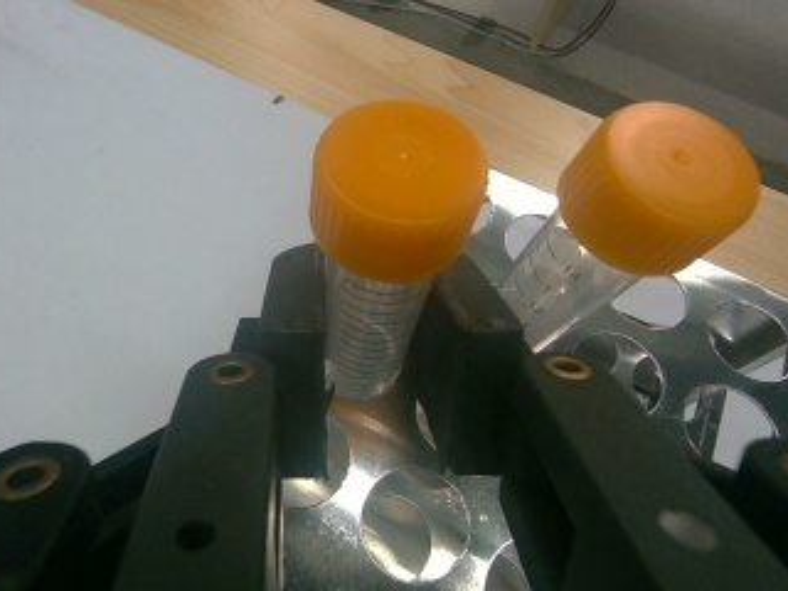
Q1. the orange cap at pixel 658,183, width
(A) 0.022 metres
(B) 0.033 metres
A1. (A) 0.022 metres

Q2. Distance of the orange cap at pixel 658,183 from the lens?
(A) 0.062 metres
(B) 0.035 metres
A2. (A) 0.062 metres

